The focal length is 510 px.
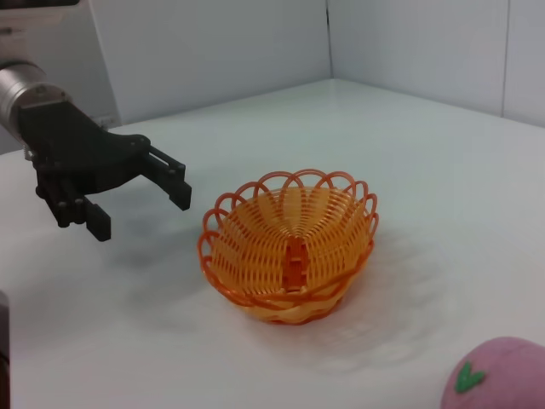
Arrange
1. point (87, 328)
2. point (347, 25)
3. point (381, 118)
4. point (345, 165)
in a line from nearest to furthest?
1. point (87, 328)
2. point (345, 165)
3. point (381, 118)
4. point (347, 25)

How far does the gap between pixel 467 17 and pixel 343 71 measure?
1.047ft

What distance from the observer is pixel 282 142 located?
0.654 metres

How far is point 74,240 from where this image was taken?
464mm

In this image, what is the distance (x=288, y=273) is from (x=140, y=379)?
0.373ft

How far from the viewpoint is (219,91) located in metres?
0.913

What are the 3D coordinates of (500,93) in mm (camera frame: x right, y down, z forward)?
(271, -137, 636)

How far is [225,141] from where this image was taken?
69.0 centimetres

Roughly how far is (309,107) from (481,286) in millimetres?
520

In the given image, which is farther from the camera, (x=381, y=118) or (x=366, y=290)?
(x=381, y=118)

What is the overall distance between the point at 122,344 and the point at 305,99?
615 mm

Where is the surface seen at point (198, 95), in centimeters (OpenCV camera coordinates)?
(-13.8, -19.1, 90.0)

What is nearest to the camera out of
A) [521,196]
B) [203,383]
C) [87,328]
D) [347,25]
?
[203,383]

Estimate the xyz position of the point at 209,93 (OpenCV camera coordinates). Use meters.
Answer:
(-0.120, -0.197, 0.906)

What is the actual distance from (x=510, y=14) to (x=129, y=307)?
52.2 cm

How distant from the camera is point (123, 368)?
0.298 metres

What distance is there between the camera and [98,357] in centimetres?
31.0

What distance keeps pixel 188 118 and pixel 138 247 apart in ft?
1.438

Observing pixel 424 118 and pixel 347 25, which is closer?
pixel 424 118

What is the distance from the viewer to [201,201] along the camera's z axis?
51.2 cm

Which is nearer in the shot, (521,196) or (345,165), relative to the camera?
(521,196)

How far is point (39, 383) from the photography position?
29.5 centimetres

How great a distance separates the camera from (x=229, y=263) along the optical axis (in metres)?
0.353
